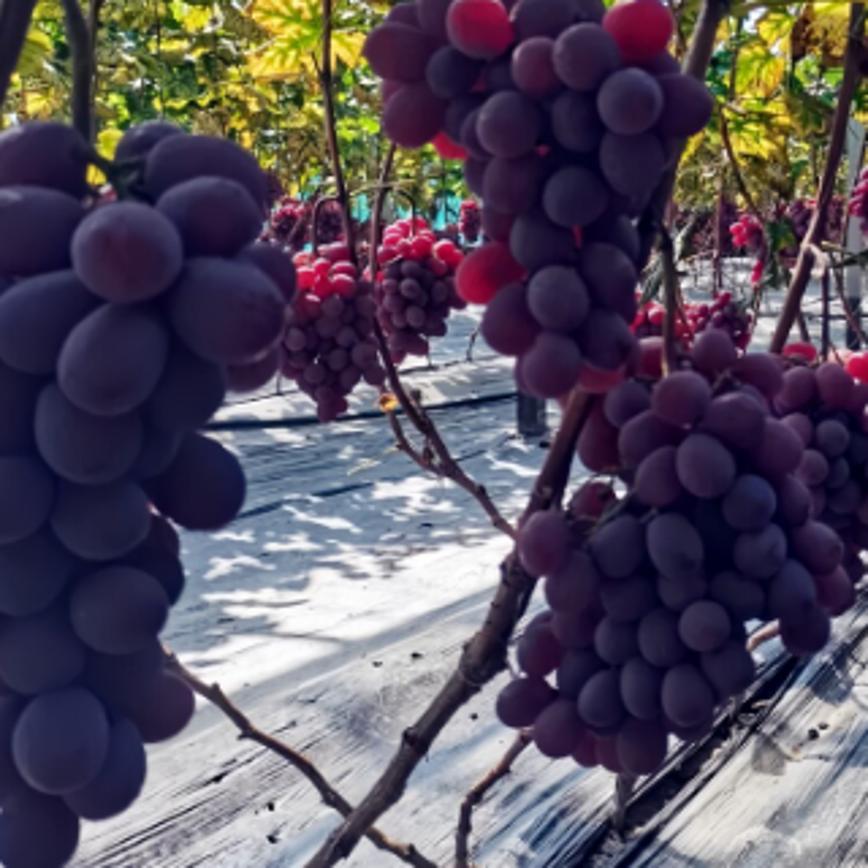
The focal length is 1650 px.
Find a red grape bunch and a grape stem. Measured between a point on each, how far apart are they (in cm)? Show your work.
Red grape bunch: pixel (671, 565), depth ≈ 58.4 cm
Grape stem: pixel (74, 36), depth ≈ 43.5 cm
Difference across the image ≈ 22.2 cm
Depth difference = 58.4 - 43.5 = 14.9 cm
Straight-line distance = √(difference across the image² + depth difference²) = √(22.2² + 14.9²) = 26.7 cm
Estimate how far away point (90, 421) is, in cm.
44.7
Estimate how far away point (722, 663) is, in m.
0.600
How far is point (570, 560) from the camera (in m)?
0.600
